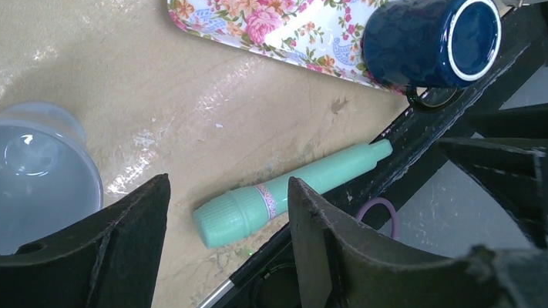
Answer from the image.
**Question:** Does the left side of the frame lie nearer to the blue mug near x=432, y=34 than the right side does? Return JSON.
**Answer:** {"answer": "no"}

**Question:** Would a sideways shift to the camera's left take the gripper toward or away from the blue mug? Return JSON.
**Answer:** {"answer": "away from"}

